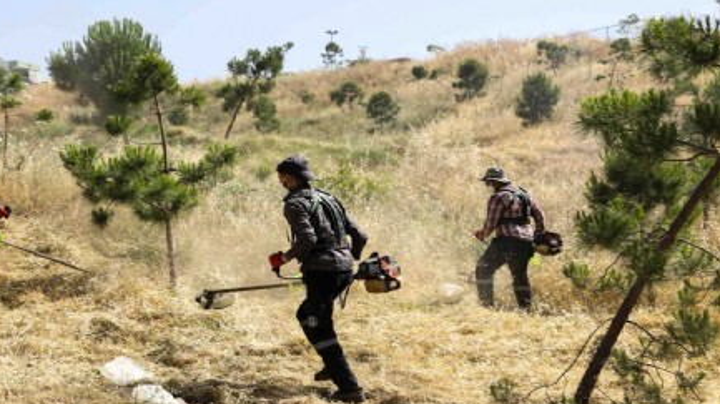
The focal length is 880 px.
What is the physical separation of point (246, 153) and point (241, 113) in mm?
9079

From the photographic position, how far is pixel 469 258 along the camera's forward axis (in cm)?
1071

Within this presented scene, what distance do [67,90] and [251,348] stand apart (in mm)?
21202

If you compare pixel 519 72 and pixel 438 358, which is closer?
pixel 438 358

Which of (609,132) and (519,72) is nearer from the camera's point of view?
(609,132)

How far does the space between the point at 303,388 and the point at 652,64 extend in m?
2.94

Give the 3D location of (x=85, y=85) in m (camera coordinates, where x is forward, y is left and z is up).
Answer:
(24.34, 7.72, 3.28)

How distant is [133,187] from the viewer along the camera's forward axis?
25.7 feet

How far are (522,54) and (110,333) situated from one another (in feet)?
100

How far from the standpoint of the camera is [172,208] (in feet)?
26.4

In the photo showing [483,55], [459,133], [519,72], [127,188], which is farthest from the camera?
[483,55]

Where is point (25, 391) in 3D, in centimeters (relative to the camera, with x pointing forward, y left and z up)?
(540, 212, -120)

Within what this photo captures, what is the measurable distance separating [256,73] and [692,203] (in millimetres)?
10186

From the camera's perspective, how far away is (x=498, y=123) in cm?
2333

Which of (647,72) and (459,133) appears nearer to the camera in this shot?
(647,72)

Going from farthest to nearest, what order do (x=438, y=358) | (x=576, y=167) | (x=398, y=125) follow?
(x=398, y=125), (x=576, y=167), (x=438, y=358)

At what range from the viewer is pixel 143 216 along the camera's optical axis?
8.17m

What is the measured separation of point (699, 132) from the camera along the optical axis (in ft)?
15.1

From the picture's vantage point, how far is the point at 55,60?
84.0 ft

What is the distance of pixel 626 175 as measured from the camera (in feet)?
21.7

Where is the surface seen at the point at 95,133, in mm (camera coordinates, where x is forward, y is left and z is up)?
(22288, 6817, 1766)

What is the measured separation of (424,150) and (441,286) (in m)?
8.58

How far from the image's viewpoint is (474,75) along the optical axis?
92.2 ft
